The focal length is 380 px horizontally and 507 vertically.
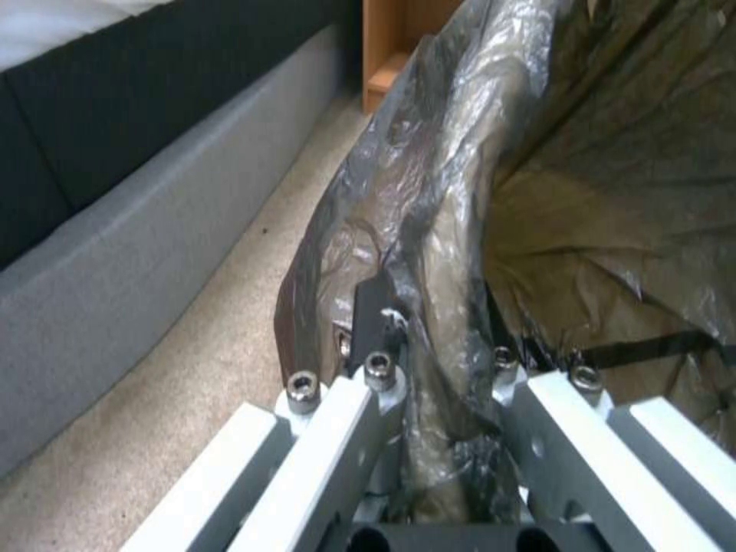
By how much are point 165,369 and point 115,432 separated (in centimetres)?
8.5

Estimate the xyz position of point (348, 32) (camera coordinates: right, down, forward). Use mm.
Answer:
(-48, -482, 954)

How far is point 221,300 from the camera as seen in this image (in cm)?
61.5

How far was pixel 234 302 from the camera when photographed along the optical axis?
614 mm

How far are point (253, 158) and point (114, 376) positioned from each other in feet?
1.12

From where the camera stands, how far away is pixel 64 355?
43.9 centimetres

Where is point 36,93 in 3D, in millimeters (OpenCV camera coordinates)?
(-323, -137, 358)

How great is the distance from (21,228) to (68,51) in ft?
0.48

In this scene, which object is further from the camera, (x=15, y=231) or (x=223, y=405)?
(x=223, y=405)

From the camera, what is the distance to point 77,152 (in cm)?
40.9

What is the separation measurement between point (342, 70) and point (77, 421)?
2.665 ft

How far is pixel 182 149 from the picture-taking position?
0.52 meters

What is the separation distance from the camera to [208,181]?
22.37 inches

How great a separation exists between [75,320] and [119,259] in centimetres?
7.0

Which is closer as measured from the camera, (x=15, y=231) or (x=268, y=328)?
(x=15, y=231)

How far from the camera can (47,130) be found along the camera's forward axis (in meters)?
0.38

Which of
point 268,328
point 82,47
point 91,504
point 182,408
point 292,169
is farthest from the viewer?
point 292,169

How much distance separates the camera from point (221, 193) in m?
0.60

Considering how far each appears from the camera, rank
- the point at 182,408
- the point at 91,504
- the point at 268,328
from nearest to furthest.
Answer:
the point at 91,504, the point at 182,408, the point at 268,328

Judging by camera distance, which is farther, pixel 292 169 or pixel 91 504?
pixel 292 169

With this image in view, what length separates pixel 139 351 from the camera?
53.6cm

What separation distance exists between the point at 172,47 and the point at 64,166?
0.17 m

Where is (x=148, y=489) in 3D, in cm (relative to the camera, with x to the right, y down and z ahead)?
(-26.5, 19.0, 44.5)
